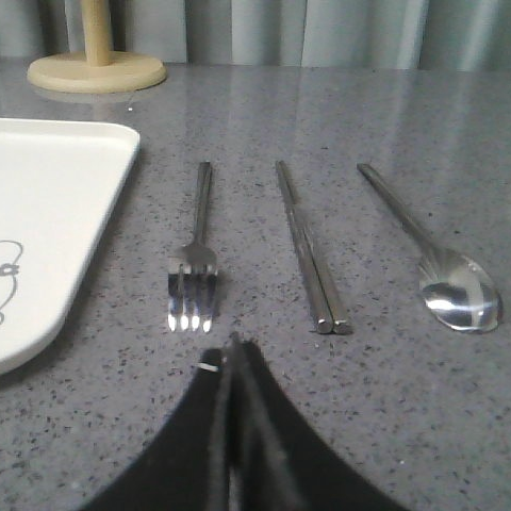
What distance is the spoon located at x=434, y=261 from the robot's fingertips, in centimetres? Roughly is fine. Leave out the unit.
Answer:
19
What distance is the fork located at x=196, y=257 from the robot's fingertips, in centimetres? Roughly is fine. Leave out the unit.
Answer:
15
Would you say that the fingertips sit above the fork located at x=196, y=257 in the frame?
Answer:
no
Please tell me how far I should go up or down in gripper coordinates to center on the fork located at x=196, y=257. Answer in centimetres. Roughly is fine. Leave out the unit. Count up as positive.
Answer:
-3
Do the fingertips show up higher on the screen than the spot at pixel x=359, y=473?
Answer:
yes
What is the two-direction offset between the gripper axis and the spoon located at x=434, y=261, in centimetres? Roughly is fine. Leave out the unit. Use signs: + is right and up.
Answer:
(11, -4)
